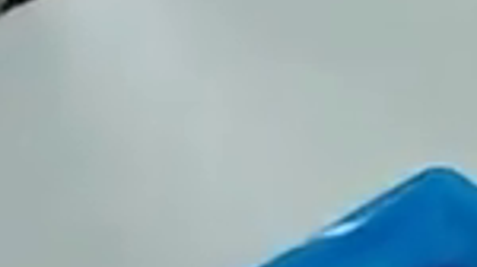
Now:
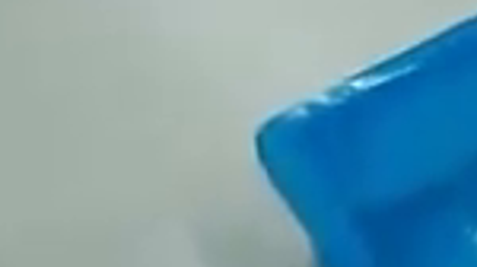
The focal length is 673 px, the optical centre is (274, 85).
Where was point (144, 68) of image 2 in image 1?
[99, 247]
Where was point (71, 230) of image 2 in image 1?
out of view
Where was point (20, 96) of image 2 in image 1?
out of view
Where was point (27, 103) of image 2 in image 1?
out of view
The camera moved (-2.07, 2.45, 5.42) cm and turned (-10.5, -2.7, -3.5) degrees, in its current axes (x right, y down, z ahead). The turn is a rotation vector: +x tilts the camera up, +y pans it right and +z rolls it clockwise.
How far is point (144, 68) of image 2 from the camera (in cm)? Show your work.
In image 1: (99, 247)
Lens distortion: too large to triangulate
Depth ≈ 30.0 cm
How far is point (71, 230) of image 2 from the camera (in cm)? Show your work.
In image 1: out of view, so can't triangulate
Depth ≈ 23.2 cm
